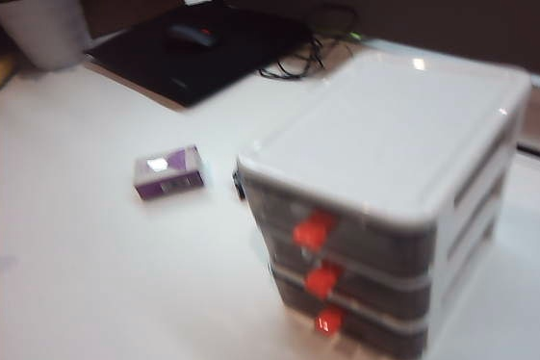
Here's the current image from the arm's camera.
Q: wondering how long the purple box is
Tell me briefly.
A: It comes to about 7.7 centimetres.
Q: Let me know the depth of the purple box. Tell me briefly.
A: Around 49.7 centimetres.
